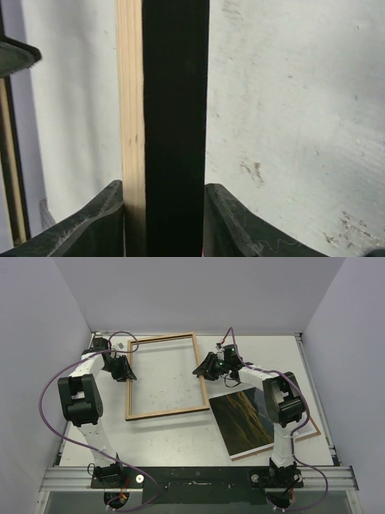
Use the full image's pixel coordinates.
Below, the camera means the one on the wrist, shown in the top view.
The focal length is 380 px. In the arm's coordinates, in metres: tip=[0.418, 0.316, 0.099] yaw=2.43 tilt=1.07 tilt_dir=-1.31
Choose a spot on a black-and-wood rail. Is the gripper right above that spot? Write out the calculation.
Black-and-wood rail: at (176, 65)
Spot straight below the gripper: (302, 147)
Offset right in the picture ≈ 0.035 m, after correcting for the viewing angle (in raw pixels, the point is left of the landing spot)
Offset up in the picture ≈ 0.054 m
Picture right, in the arm's axes = (cos(yaw), sin(yaw)) = (cos(2.43), sin(2.43)) = (-0.757, 0.653)
Picture up, in the arm's axes = (-sin(yaw), cos(yaw)) = (-0.653, -0.757)
Move = offset right × picture right + offset up × picture up = 0.035 × (-0.757, 0.653) + 0.054 × (-0.653, -0.757) = (-0.062, -0.018) m
Target = tip + move = (0.418, 0.316) + (-0.062, -0.018) = (0.356, 0.298) m
Distance to move = √((-0.062)² + (-0.018)²) = 0.065 m
Lined up (within 0.02 m)? 0.065 ≥ 0.02, so no
